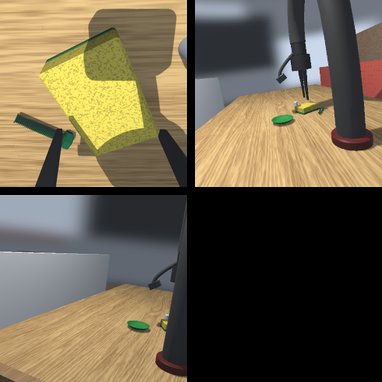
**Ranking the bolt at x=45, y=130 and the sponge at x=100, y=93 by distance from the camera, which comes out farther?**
The bolt.

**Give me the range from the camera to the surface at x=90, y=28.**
About 13.9 cm.

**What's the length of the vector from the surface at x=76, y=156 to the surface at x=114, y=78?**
About 12.1 cm.

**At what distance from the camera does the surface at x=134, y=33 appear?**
About 14.1 cm.

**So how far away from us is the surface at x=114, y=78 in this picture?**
About 12.9 cm.

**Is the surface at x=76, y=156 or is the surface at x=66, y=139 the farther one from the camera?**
The surface at x=76, y=156.

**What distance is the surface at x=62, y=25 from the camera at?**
About 13.7 cm.

